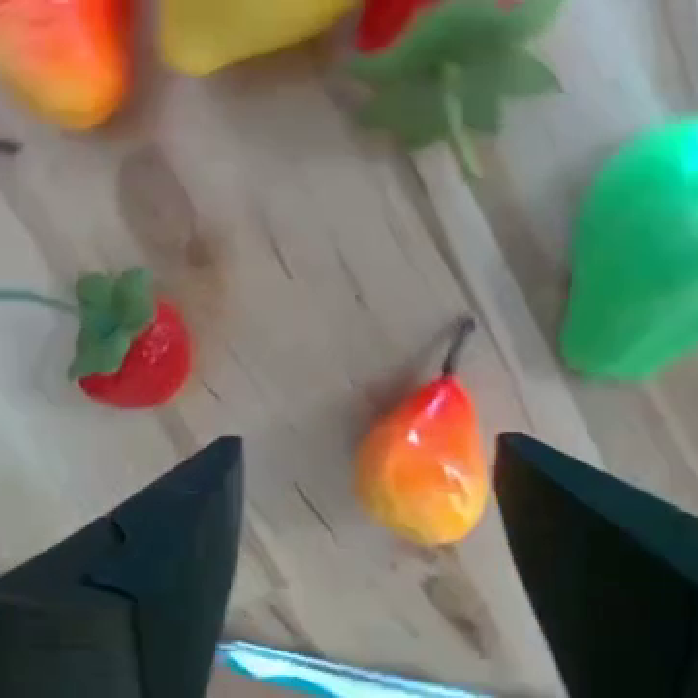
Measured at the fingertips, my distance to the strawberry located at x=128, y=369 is 2.4in.
